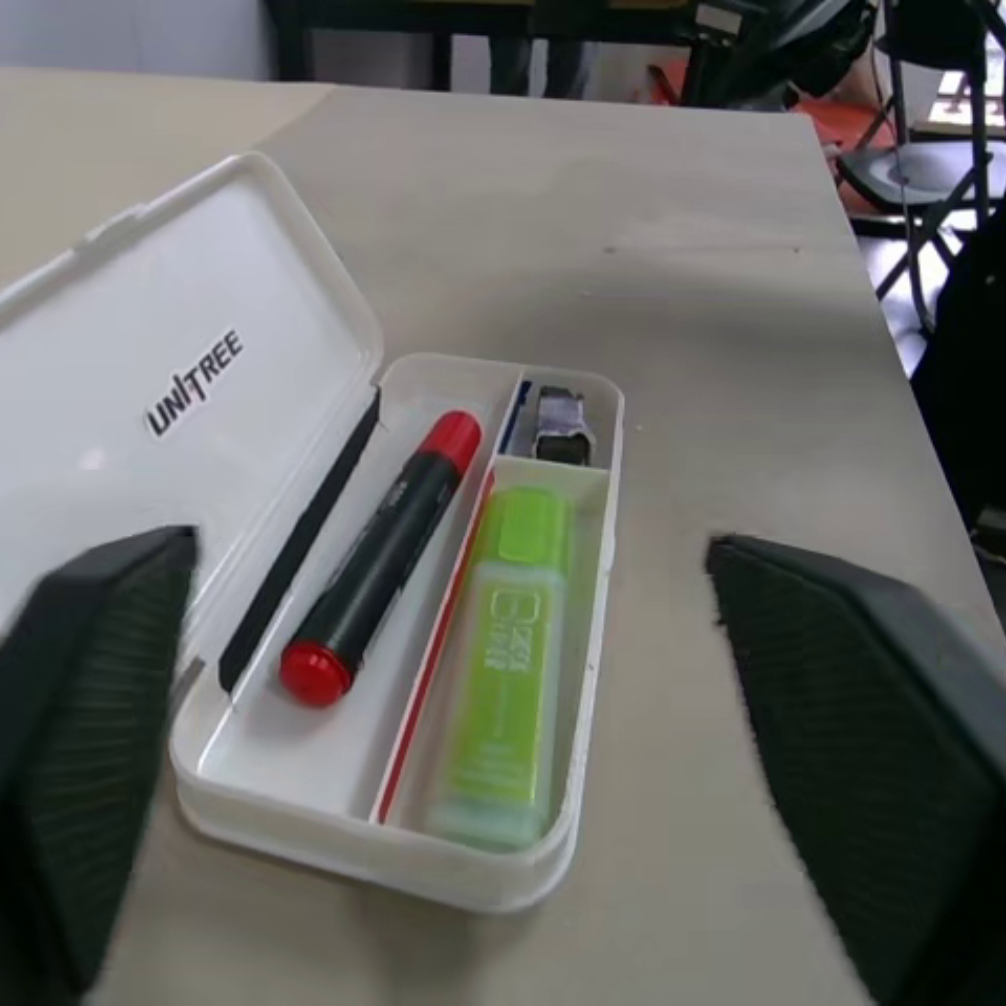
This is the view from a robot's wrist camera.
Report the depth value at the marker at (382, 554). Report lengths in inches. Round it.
9 inches
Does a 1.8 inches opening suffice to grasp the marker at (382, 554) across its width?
yes
